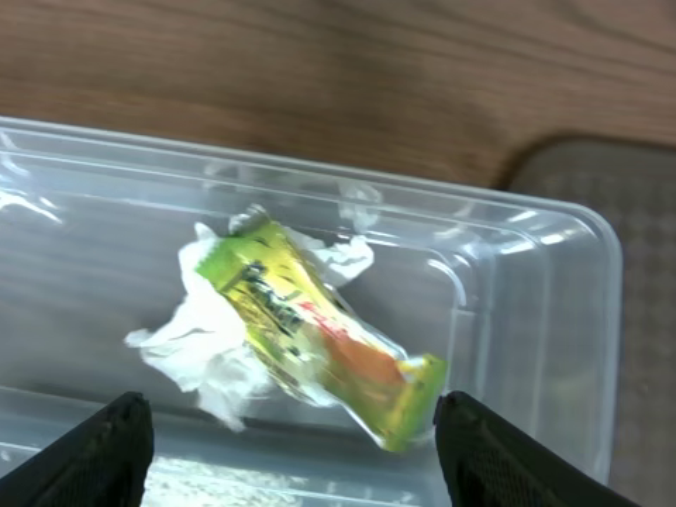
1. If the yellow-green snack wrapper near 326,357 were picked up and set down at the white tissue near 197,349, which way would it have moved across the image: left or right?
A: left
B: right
A
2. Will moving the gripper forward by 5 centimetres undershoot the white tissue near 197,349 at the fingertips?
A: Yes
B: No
A
